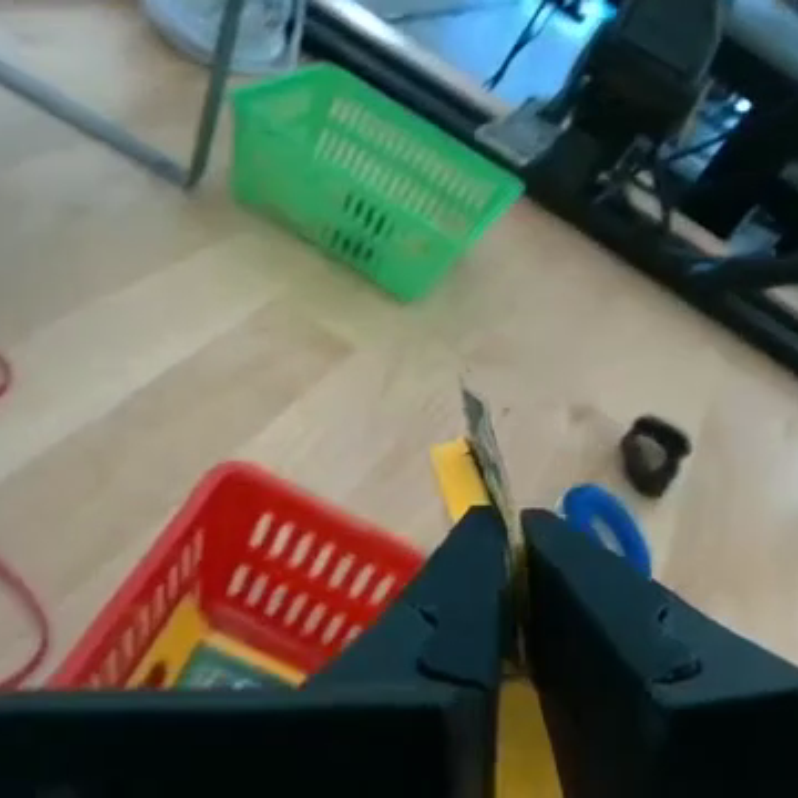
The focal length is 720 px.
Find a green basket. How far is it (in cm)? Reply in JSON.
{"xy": [382, 162], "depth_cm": 46.8}
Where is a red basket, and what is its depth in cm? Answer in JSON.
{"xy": [293, 573], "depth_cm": 22.3}
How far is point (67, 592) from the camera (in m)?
0.224
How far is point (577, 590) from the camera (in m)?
0.077
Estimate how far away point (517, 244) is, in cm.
52.1
